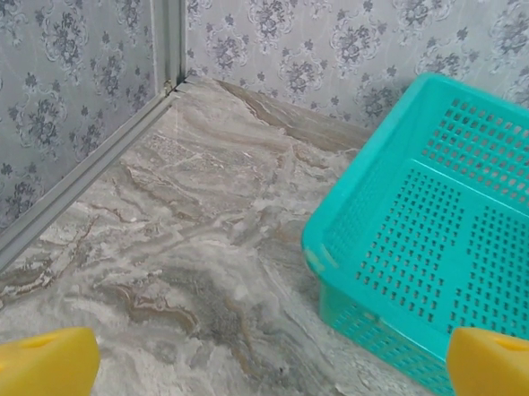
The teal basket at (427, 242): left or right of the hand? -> Easy: right.
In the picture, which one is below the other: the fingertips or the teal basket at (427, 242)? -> In the picture, the fingertips are below the teal basket at (427, 242).
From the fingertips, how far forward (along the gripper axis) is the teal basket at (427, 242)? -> I'd say 25.4cm.
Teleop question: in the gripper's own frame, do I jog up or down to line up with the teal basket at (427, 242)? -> Go down.
